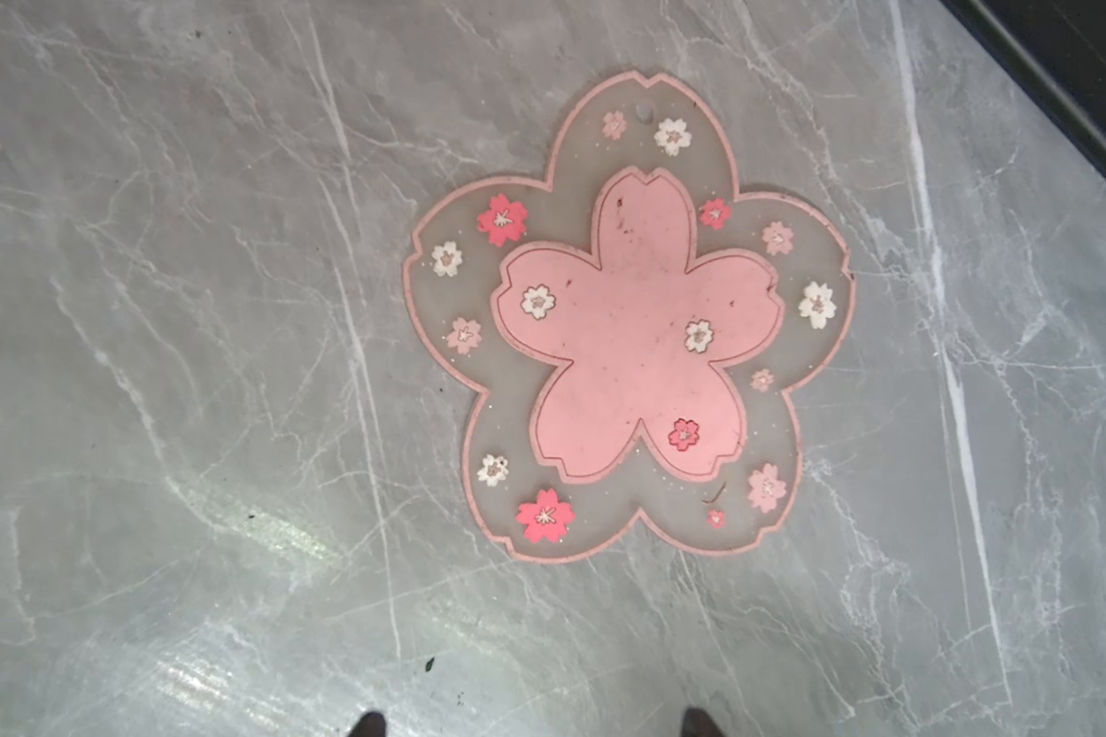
Q: how wide is the flower coaster, more than 300 mm? Format: JSON
A: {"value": false}
Q: What's the camera's distance to the pink flower at pixel (x=506, y=219), in millimeters? Format: JSON
A: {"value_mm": 191}
Q: Measure the pink flower at pixel (x=506, y=219) to the flower coaster at pixel (x=636, y=303), straight line. Answer in millimeters. Format: JSON
A: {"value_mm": 50}
